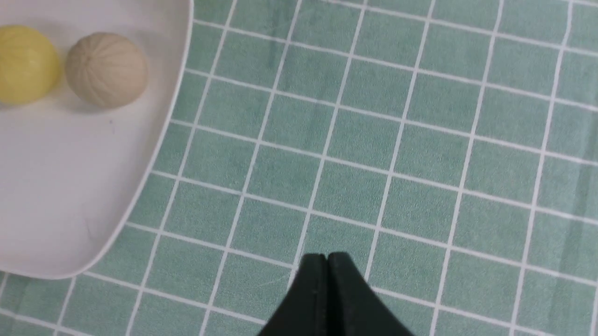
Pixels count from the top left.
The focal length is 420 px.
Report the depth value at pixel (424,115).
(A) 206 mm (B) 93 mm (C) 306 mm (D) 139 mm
(C) 306 mm
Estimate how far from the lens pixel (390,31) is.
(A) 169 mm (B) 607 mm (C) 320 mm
(C) 320 mm
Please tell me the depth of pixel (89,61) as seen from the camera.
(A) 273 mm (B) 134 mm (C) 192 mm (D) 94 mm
(A) 273 mm
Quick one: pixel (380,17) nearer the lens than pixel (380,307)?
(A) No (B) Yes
(A) No
